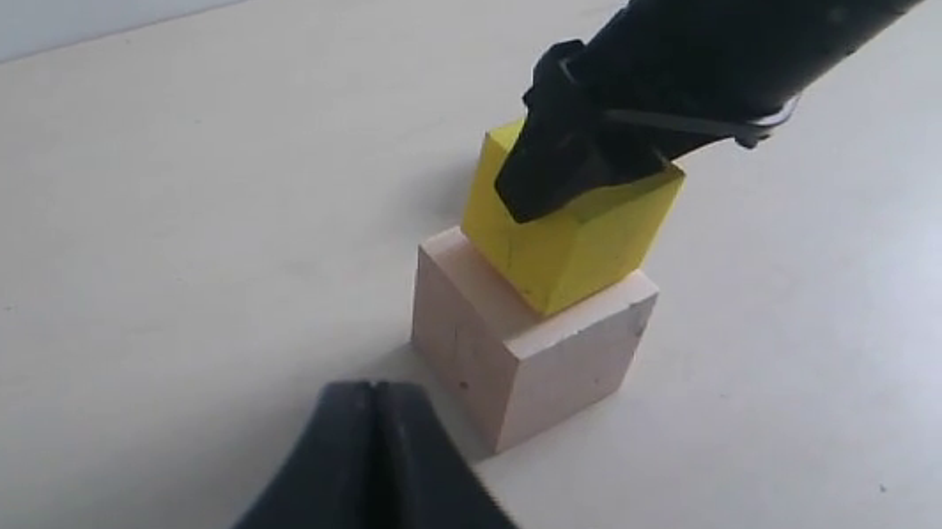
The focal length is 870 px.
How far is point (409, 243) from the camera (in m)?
0.520
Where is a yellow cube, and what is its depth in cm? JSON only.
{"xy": [574, 253], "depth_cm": 33.9}
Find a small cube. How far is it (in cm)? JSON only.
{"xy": [523, 370], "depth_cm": 37.5}
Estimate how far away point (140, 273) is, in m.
0.496
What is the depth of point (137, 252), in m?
0.506
